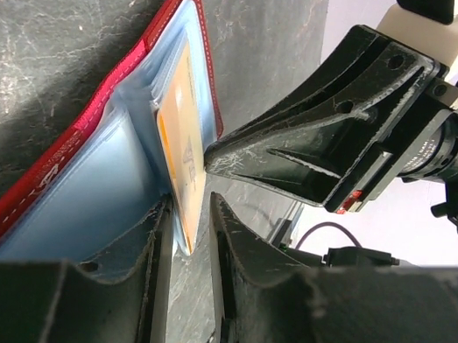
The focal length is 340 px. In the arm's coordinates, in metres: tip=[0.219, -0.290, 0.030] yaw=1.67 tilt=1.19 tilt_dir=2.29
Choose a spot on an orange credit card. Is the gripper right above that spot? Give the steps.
Orange credit card: pixel (177, 115)
Going straight down, the gripper lands at: (142, 195)
Offset right in the image: about -0.001 m
Offset up in the image: about 0.038 m
Image right, in the arm's axes = (cos(yaw), sin(yaw)) = (cos(1.67), sin(1.67)) = (-0.099, 0.995)
Image up, in the arm's axes = (-sin(yaw), cos(yaw)) = (-0.995, -0.099)
Move = offset right * image right + offset up * image up = -0.001 * (-0.099, 0.995) + 0.038 * (-0.995, -0.099) = (-0.038, -0.005) m
New position = tip + move = (0.219, -0.290) + (-0.038, -0.005) = (0.181, -0.295) m
Distance to move = sqrt((-0.038)^2 + (-0.005)^2) = 0.038 m
Lined up (within 0.02 m)? 0.038 >= 0.02, so no
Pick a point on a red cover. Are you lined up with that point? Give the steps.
Red cover: pixel (2, 215)
Going straight down, the gripper lands at: (142, 195)
Offset right in the image: about -0.071 m
Offset up in the image: about 0.021 m, after correcting for the viewing angle (in raw pixels, the point is below the landing spot)
Image right, in the arm's axes = (cos(yaw), sin(yaw)) = (cos(1.67), sin(1.67)) = (-0.099, 0.995)
Image up, in the arm's axes = (-sin(yaw), cos(yaw)) = (-0.995, -0.099)
Move = offset right * image right + offset up * image up = -0.071 * (-0.099, 0.995) + 0.021 * (-0.995, -0.099) = (-0.014, -0.073) m
New position = tip + move = (0.219, -0.290) + (-0.014, -0.073) = (0.205, -0.363) m
Distance to move = sqrt((-0.014)^2 + (-0.073)^2) = 0.074 m
Lined up (within 0.02 m)? 0.074 >= 0.02, so no
